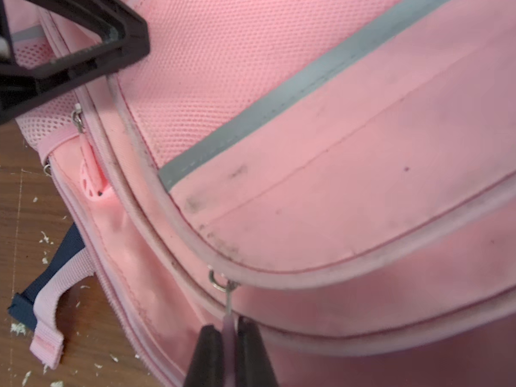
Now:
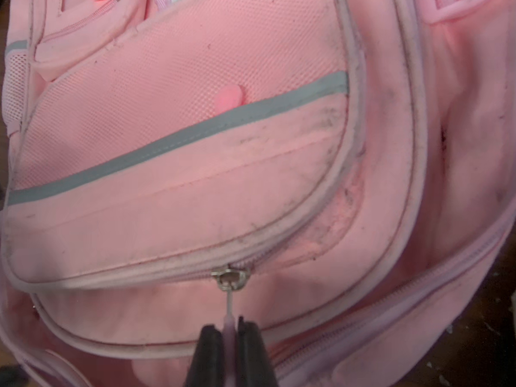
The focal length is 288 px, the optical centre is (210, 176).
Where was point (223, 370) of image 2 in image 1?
on the gripper
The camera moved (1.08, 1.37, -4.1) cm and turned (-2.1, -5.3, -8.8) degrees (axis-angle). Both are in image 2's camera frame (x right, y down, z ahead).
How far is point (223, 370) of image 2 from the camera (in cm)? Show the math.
Same point in image 1: it moves with the camera, so can't triangulate
Depth ≈ 7.3 cm
